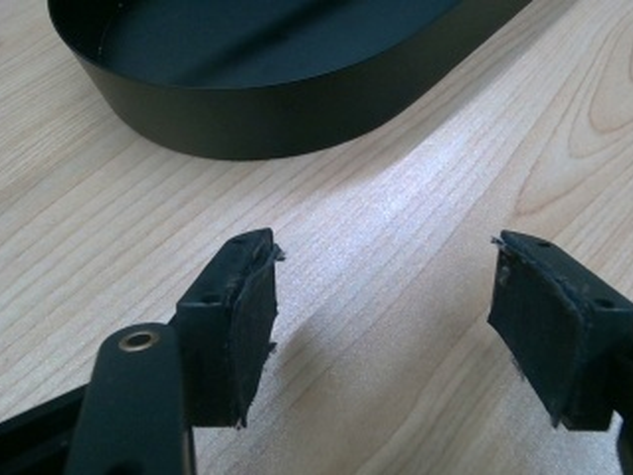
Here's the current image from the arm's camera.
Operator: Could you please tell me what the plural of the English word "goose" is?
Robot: Geese
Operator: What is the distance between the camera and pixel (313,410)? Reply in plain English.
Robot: Estimated at 0.107 meters.
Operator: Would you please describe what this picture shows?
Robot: The two black jaws of a gripper are open above a light wood-grain surface, with part of a black, round-ended tray at the top.
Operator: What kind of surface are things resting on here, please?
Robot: A light wood-grain tabletop
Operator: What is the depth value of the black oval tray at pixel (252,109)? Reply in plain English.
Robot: It's about 0.129 meters away.
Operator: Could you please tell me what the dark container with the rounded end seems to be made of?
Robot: Metal or hard plastic
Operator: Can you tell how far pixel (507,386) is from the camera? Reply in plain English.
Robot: The depth is 0.103 meters.
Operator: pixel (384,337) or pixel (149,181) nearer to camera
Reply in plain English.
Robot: It looks like pixel (384,337) is nearer.
